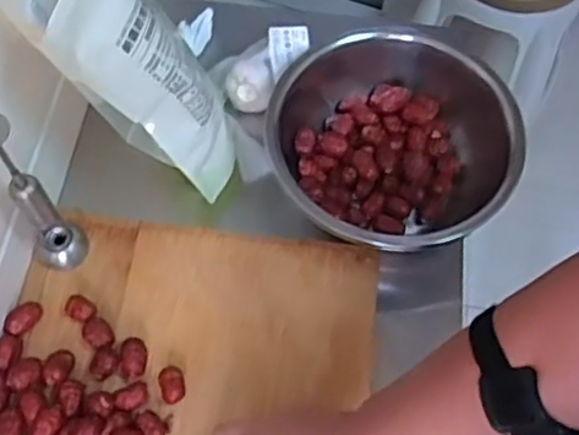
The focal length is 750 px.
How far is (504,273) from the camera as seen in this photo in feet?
4.952

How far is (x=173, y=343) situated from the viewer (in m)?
0.651

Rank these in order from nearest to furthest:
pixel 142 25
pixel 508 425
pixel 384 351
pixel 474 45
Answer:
pixel 508 425
pixel 142 25
pixel 384 351
pixel 474 45

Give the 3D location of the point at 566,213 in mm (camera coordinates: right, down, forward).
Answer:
(569, -8, 1547)

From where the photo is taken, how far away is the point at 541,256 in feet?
4.981

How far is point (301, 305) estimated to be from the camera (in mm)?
671

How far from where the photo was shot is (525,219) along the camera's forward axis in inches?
60.34

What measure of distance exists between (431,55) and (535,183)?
2.985 feet

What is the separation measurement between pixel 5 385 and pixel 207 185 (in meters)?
0.242

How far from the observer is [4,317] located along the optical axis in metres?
0.651

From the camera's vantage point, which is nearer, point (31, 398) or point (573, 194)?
point (31, 398)

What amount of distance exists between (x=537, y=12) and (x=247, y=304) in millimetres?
955

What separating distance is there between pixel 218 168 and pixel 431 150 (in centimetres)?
22.1

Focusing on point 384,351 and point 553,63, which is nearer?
point 384,351

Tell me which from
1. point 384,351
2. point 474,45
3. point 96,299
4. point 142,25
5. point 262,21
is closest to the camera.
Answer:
point 142,25

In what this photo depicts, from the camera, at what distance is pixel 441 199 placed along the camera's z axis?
732 mm

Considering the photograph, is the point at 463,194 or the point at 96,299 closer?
the point at 96,299

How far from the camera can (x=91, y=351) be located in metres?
0.647

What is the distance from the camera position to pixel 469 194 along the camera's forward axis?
2.511 ft

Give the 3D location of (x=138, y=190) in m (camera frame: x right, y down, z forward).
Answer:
(-0.148, -0.027, 0.740)

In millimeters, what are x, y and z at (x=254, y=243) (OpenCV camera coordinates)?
(-33, 24, 694)

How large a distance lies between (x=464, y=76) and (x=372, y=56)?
0.099 m

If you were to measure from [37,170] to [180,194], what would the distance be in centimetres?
13.8
